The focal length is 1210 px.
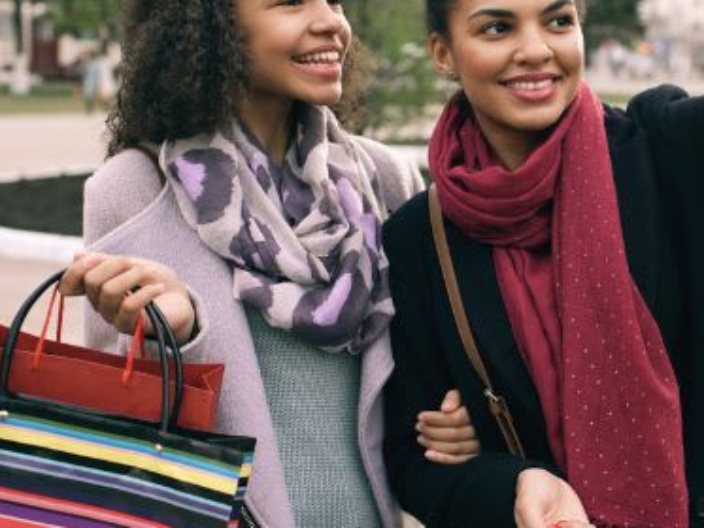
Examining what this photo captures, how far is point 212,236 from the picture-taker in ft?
6.49

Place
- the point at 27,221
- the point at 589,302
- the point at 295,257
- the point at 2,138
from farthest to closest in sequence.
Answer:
the point at 2,138 > the point at 27,221 > the point at 295,257 > the point at 589,302

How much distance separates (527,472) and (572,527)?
0.13 metres

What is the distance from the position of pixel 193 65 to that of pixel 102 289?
0.47 metres

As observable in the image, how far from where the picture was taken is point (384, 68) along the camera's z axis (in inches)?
571

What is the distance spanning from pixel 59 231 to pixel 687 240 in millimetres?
9492

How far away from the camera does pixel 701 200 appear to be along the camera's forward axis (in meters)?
1.75

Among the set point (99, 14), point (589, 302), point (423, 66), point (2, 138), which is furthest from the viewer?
point (99, 14)

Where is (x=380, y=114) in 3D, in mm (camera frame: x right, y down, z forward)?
(344, -1814, 14659)

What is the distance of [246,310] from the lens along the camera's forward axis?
2.02 m

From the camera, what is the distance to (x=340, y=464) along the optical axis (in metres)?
2.03

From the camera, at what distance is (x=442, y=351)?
6.27ft

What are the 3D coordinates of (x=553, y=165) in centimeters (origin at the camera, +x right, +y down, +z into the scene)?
(30, -15, 177)

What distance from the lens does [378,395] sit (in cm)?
200

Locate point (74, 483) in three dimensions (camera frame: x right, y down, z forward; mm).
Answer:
(-368, 293, 1667)

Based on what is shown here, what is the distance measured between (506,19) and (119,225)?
28.7 inches

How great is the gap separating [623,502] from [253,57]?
0.97m

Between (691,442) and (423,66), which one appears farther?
(423,66)

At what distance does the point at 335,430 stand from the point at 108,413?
18.3 inches

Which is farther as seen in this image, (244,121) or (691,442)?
(244,121)

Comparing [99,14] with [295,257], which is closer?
[295,257]

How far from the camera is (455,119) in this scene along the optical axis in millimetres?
1976

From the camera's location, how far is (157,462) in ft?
5.35
